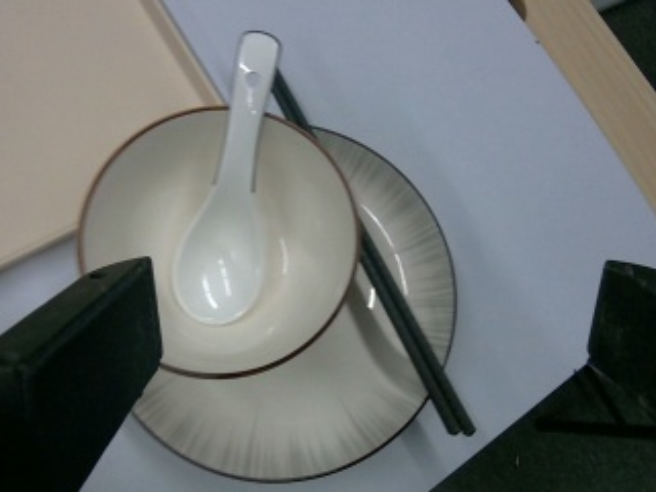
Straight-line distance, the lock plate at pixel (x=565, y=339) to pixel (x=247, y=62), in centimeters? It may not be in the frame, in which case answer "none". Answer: none
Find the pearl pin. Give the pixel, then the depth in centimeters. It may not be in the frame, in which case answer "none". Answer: none
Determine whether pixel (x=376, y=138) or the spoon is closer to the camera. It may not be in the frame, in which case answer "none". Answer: The spoon
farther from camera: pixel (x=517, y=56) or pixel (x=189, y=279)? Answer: Pixel (x=517, y=56)
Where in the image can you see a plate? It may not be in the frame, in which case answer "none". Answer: (x=384, y=411)
